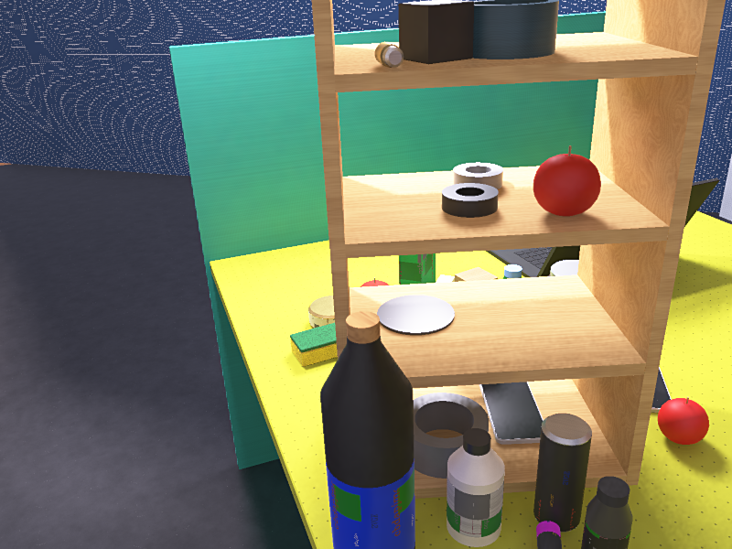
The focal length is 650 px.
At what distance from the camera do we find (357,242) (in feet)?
2.147

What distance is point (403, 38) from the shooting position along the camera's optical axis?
63.9 cm

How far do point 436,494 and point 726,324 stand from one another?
2.184ft

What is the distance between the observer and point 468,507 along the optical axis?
2.328 ft

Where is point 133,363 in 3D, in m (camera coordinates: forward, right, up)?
(2.234, -0.798, -0.306)

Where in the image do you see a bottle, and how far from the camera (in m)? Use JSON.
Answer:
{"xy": [369, 443], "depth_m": 0.586}

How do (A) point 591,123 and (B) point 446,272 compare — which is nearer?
(B) point 446,272

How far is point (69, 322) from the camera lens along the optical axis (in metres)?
2.519

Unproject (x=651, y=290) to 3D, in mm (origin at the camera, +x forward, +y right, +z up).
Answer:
(708, 309, -17)

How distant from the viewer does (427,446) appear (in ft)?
2.609

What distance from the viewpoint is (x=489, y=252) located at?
1.450 metres

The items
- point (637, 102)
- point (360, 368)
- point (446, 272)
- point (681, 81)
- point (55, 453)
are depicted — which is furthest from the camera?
point (55, 453)

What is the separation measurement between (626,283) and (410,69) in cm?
37.7

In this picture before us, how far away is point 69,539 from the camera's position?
1.550m

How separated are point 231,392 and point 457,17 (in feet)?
4.051

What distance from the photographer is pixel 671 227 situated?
25.95 inches

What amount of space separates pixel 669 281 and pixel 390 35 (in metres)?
0.942

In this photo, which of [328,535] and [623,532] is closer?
[623,532]

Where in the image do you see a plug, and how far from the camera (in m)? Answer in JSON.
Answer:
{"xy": [389, 55], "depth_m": 0.587}
